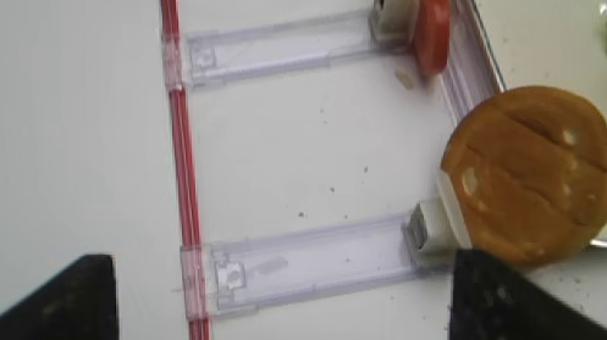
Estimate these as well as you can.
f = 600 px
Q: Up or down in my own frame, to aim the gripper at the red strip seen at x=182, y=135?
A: To aim directly at the red strip seen at x=182, y=135, the end effector must shift, in its own frame, down.
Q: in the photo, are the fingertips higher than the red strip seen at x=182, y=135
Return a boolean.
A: False.
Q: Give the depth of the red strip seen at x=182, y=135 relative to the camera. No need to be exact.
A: Somewhere near 14 in.
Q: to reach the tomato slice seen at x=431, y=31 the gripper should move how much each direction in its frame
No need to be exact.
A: Move 3 in right, 1 in up and 8 in forward.
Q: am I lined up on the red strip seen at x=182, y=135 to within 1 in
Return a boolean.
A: false
